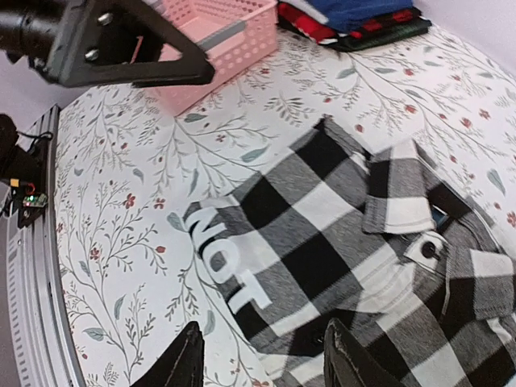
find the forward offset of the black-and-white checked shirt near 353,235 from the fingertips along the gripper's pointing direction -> 0.097 metres
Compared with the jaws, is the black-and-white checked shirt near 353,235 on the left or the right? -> Right
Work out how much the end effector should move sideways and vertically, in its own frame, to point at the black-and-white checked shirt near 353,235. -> Right: 0.068 metres / down: 0.023 metres
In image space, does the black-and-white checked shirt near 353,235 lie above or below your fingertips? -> Above
